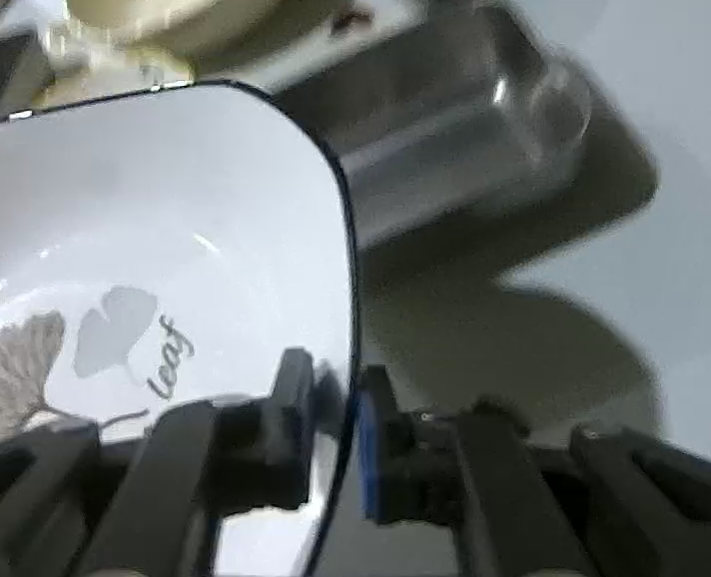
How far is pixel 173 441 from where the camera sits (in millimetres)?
92

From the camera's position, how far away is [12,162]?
0.211 meters

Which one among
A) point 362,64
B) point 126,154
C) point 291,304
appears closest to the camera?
point 291,304

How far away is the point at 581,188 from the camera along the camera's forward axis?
304 millimetres

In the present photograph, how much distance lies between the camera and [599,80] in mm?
327

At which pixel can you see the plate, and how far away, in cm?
(137, 229), 21.1 cm

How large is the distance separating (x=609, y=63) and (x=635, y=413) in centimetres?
17.2

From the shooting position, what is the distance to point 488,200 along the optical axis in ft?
0.901

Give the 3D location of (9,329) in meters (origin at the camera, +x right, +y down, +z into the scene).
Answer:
(-0.107, 0.015, 0.214)

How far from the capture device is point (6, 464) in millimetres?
84

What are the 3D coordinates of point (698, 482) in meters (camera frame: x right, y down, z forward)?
(0.041, 0.024, 0.080)

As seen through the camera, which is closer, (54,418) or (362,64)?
(54,418)

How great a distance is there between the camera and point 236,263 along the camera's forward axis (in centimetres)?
19.6

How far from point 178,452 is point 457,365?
0.677 feet

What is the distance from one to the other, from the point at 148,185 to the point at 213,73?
0.243 m

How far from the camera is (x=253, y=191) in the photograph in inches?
7.37

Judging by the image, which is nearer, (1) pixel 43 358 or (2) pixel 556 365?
(1) pixel 43 358

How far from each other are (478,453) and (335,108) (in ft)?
0.868
